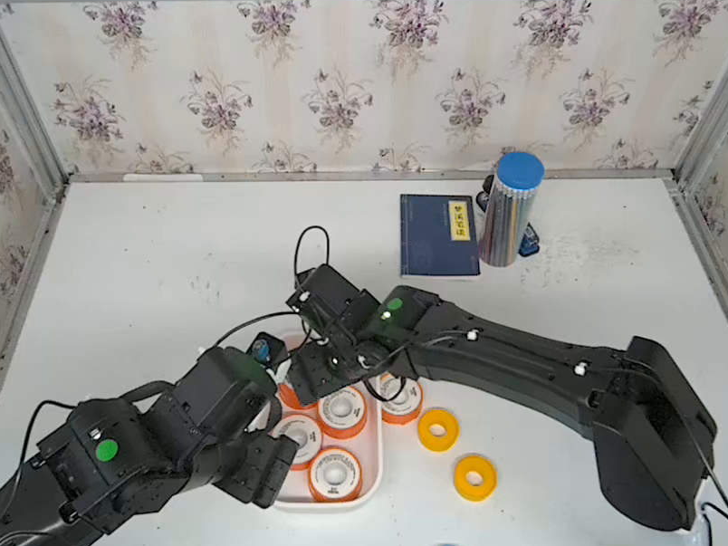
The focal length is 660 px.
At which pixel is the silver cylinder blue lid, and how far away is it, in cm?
(510, 217), 100.9 cm
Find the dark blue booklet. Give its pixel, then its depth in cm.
(437, 232), 114.0 cm
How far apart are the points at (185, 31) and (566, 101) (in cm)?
66.5
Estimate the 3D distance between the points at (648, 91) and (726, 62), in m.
0.124
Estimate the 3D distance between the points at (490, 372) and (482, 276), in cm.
53.0
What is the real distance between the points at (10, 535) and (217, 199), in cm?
83.5
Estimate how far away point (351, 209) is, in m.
1.195
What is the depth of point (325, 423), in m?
0.901
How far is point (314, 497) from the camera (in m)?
0.851
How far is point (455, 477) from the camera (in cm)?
86.8
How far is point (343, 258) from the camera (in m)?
1.116
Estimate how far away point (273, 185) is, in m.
1.251
